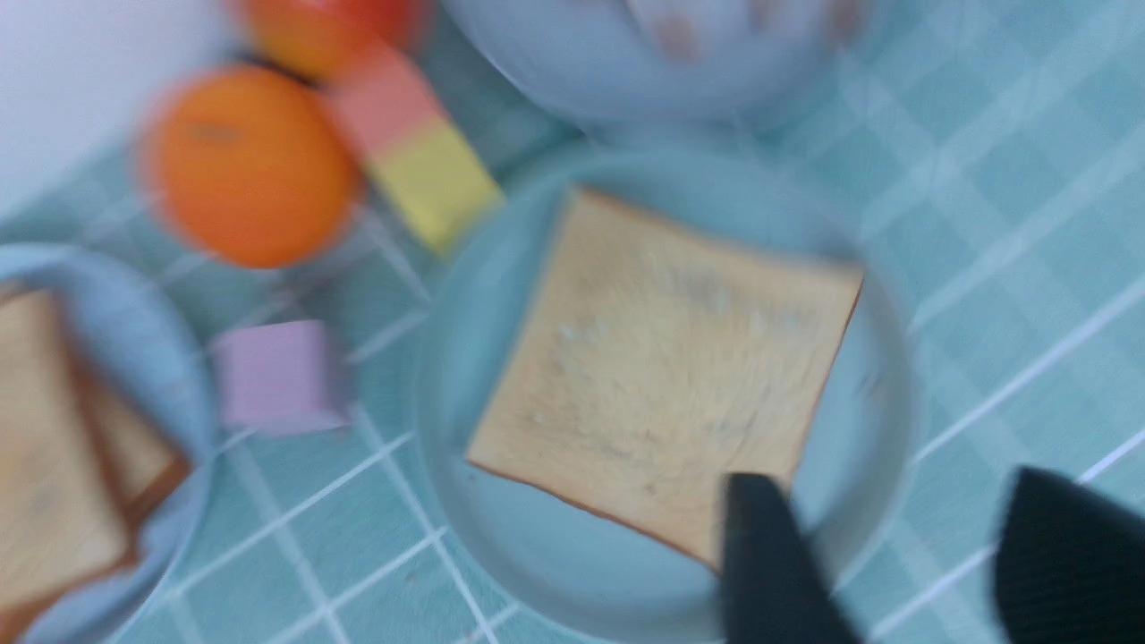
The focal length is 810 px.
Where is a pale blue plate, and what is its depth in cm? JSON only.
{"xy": [191, 394], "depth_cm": 32.8}
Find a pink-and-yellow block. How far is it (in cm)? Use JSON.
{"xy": [416, 148], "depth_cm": 30.3}
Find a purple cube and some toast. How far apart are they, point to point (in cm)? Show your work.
Purple cube: at (277, 377), depth: about 29.3 cm
Toast: at (662, 377), depth: about 27.4 cm
Difference across the image: about 13.7 cm
Depth difference = 29.3 - 27.4 = 1.9 cm
Straight-line distance = sqrt(difference across the image^2 + depth difference^2) = sqrt(13.7^2 + 1.9^2) = 13.8 cm
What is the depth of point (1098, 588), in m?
0.093
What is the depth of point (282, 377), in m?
0.293
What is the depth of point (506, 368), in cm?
29.6
